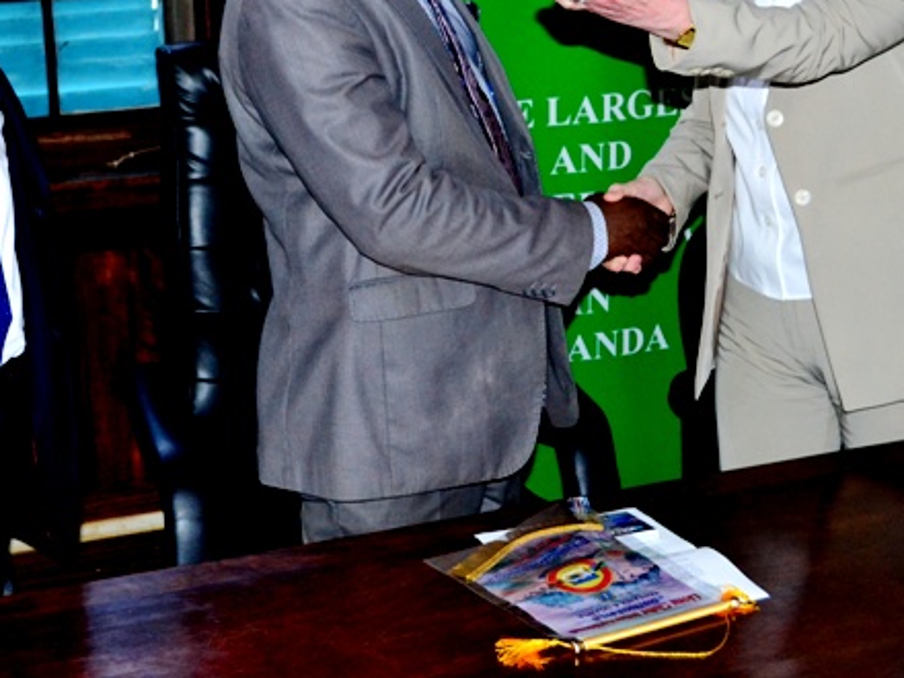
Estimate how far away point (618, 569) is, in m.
1.681
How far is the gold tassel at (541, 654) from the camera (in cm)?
152.0
